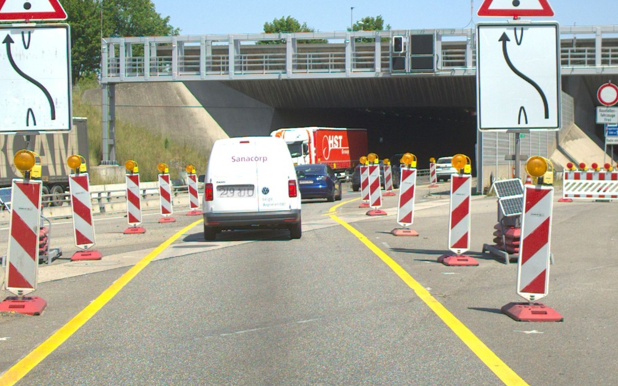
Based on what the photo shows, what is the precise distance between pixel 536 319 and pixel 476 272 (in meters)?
5.89

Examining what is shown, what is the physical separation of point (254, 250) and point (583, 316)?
31.4 ft

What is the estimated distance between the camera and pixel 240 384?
9.92 meters

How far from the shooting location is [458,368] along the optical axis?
10773 mm

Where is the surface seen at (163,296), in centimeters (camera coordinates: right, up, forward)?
(-159, -112, 1584)

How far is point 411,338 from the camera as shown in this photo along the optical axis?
12.6m

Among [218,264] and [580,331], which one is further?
[218,264]

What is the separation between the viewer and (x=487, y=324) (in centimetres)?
1363

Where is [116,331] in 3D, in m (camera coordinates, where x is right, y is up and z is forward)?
(-1.70, -1.21, 12.82)

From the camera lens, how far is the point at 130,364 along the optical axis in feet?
35.7

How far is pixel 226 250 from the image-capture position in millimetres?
23180

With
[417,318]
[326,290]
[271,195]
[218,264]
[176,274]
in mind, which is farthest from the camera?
[271,195]

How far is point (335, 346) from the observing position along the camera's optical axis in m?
11.9

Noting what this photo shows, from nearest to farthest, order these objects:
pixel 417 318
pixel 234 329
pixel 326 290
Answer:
pixel 234 329
pixel 417 318
pixel 326 290

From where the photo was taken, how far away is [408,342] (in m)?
12.3

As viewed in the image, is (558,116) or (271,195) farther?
(271,195)

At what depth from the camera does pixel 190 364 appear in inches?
428

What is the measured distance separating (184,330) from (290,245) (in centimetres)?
1141

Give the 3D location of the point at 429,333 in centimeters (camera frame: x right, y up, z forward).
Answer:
(106, -123, 1287)

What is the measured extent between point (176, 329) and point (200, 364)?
201 centimetres

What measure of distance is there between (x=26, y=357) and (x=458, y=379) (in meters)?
3.31

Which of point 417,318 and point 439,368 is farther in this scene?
point 417,318

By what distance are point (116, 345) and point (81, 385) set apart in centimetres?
208
